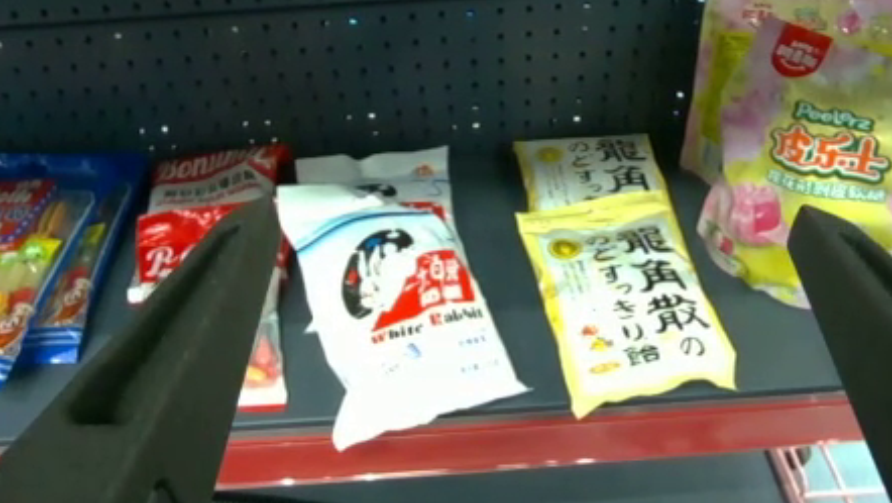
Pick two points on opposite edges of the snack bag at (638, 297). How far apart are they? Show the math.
Physical size ≈ 11.6 cm
Edge pixels: (551, 323), (696, 280)
Size in the image = √((696 - 551)² + (323 - 280)²) = 151 px
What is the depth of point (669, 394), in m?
0.452
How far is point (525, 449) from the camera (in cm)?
45.3
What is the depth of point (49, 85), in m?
0.546
